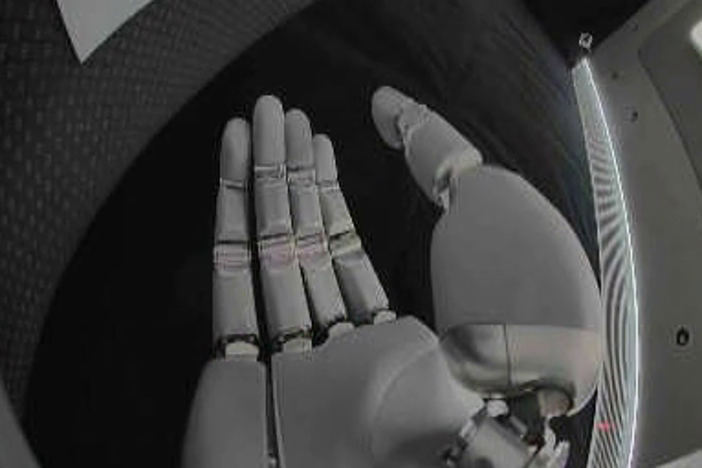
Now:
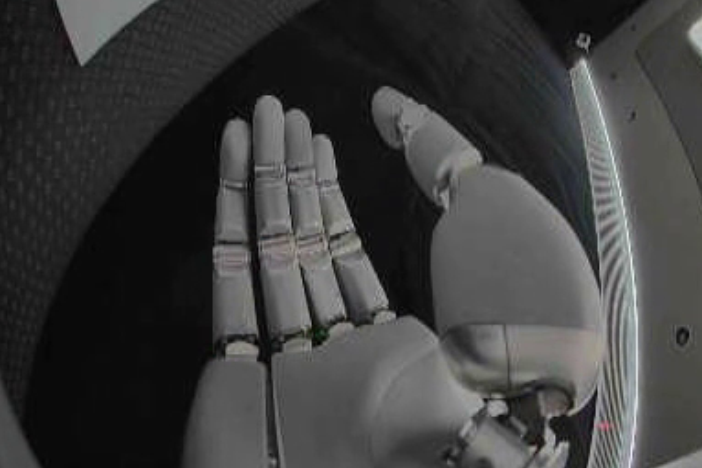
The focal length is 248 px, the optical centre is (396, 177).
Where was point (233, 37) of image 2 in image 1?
[234, 35]
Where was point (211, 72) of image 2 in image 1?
[212, 70]
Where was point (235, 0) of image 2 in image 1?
out of view
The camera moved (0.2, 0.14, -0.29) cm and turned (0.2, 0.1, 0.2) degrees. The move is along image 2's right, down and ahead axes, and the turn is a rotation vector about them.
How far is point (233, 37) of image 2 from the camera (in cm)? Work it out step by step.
Match in image 1: (234, 35)
Lens distortion: too large to triangulate
Estimated depth ≈ 21.9 cm
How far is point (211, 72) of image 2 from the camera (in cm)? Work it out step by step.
Match in image 1: (212, 70)
Lens distortion: too large to triangulate
Estimated depth ≈ 21.6 cm
